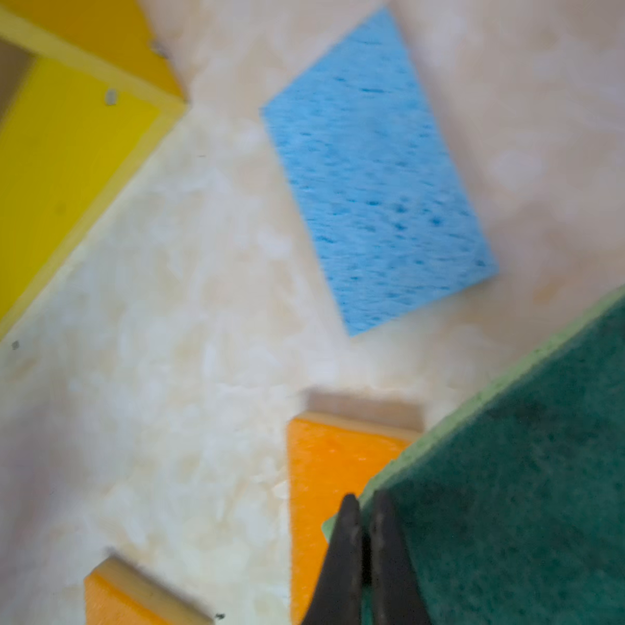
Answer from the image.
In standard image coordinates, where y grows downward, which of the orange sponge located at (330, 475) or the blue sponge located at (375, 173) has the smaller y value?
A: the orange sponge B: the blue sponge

B

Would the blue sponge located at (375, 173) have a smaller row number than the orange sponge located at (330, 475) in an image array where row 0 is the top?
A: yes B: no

A

